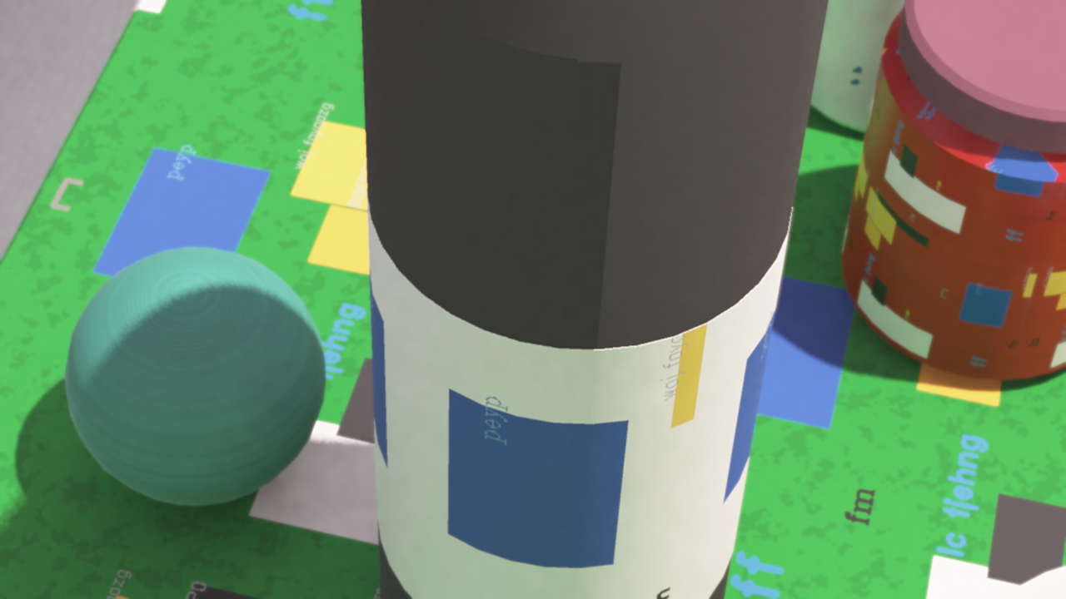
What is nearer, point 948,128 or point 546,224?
point 546,224

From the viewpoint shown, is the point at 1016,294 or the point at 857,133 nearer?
the point at 1016,294

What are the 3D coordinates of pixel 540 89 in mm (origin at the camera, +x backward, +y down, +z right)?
(-396, -36, 1)

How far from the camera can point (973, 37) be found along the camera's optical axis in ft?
1.906

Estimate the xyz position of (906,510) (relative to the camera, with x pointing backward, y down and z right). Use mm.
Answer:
(-615, 56, 100)

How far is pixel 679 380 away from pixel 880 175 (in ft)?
0.562

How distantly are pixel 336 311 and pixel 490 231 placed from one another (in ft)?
0.761

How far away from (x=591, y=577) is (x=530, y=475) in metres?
0.040

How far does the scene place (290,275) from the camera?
66.2 centimetres

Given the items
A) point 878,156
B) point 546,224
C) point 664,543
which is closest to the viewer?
point 546,224

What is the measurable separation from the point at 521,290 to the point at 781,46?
7.0 cm

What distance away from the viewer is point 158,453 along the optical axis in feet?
1.862

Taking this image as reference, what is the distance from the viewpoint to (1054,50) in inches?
22.80

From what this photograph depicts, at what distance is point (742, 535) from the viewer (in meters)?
0.608

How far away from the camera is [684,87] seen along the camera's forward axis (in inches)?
15.63

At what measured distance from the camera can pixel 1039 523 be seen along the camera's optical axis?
61.4 cm

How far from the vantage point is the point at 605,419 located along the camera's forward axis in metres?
0.465
